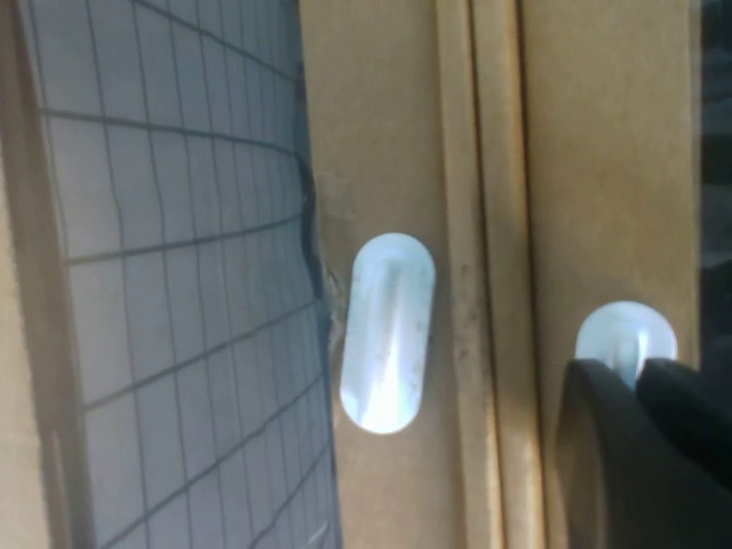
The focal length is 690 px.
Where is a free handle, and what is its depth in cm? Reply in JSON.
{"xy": [390, 332], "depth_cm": 13.2}
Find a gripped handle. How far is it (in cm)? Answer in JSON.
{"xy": [622, 336], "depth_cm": 12.2}
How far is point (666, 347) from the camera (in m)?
0.12
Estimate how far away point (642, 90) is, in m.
0.12
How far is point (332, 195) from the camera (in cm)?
13.7
